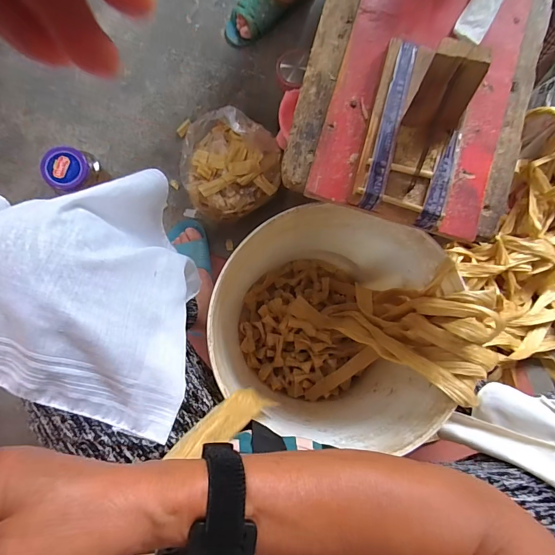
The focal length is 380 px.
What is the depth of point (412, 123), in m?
0.28
